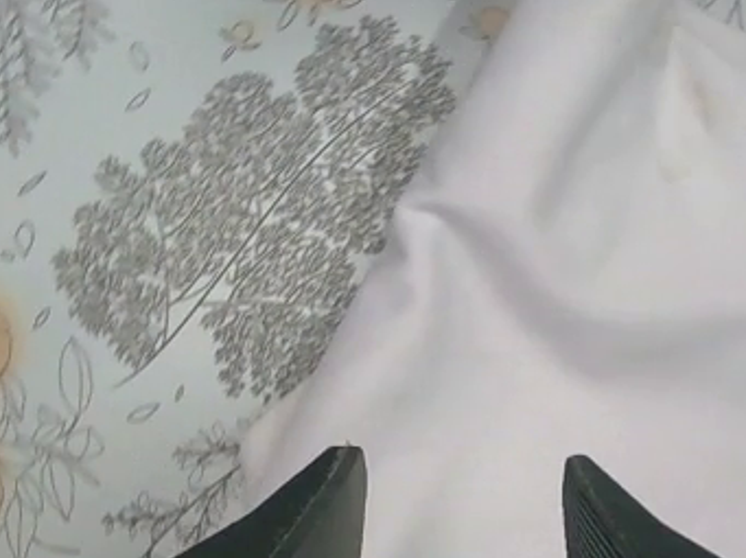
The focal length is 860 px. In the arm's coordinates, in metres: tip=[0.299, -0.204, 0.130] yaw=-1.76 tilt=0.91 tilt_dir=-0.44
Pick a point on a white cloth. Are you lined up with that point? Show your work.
White cloth: pixel (683, 272)
Where the gripper would land if lowered vertically: (361, 429)
Offset right in the picture ≈ 0.093 m
Offset up in the picture ≈ 0.045 m
Picture right, in the arm's axes = (cos(yaw), sin(yaw)) = (cos(-1.76), sin(-1.76)) = (-0.188, -0.982)
Picture up, in the arm's axes = (-sin(yaw), cos(yaw)) = (0.982, -0.188)
Move = offset right × picture right + offset up × picture up = 0.093 × (-0.188, -0.982) + 0.045 × (0.982, -0.188) = (0.027, -0.100) m
New position = tip + move = (0.299, -0.204) + (0.027, -0.100) = (0.326, -0.304) m
Distance to move = √(0.027² + (-0.100)²) = 0.104 m
Lined up (within 0.02 m)? 0.104 ≥ 0.02, so no
